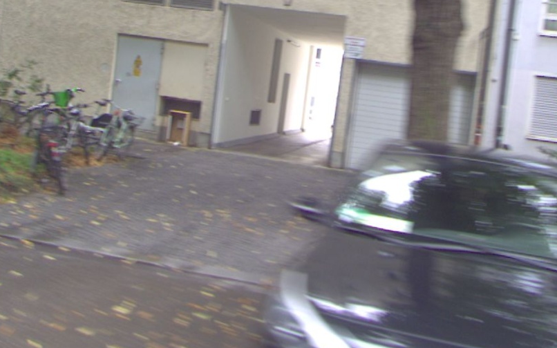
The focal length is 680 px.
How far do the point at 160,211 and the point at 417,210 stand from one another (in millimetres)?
4898

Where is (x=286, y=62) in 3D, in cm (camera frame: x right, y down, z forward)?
(28, -365, 2295)

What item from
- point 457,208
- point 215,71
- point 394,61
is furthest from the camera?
point 215,71

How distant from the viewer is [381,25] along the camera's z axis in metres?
15.5

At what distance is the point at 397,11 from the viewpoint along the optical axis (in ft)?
50.7

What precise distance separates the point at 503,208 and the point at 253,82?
14.6m

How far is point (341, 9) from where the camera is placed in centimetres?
1574

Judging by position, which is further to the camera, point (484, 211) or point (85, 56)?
point (85, 56)

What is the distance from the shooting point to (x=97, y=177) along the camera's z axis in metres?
10.5

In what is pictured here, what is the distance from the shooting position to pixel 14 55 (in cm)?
1779

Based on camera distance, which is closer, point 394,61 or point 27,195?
point 27,195

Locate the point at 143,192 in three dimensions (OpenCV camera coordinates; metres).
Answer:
(-1.94, 0.24, 9.90)

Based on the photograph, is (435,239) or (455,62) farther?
(455,62)

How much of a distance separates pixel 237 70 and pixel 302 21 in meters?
2.19

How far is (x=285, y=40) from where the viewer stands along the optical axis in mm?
22310

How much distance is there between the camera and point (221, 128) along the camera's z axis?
17.2m

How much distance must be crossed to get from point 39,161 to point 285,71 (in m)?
13.9

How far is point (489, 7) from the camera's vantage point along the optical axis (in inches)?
591

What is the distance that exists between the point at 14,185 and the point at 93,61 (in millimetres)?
9112

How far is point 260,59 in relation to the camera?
1976 cm

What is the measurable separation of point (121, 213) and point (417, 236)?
4.83m

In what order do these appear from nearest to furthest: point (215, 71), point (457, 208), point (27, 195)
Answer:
point (457, 208)
point (27, 195)
point (215, 71)

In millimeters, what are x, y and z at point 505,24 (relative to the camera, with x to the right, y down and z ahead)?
(5076, -3226, 14957)
